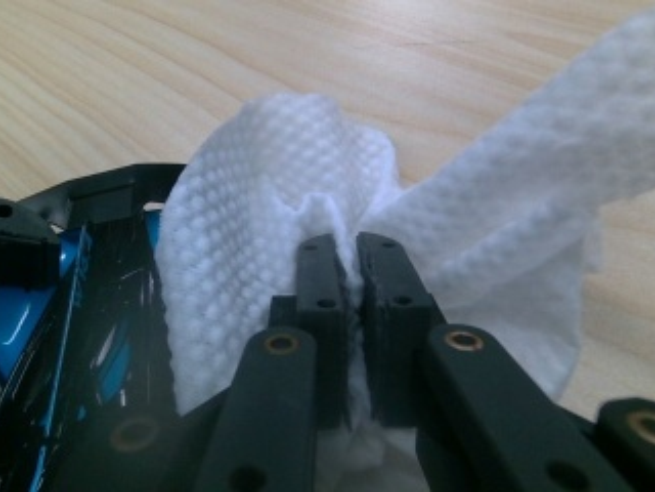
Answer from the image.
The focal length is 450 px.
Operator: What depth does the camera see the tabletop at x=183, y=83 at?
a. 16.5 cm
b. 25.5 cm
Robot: a. 16.5 cm
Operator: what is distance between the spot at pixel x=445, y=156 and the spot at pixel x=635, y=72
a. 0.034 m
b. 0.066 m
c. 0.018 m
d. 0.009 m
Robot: b. 0.066 m
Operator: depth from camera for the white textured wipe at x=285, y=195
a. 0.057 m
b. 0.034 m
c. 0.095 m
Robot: c. 0.095 m
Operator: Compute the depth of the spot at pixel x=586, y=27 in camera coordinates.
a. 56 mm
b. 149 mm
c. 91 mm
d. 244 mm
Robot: b. 149 mm
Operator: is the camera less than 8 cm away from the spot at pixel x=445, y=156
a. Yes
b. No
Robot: b. No
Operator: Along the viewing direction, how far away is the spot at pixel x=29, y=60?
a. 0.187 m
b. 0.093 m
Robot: a. 0.187 m
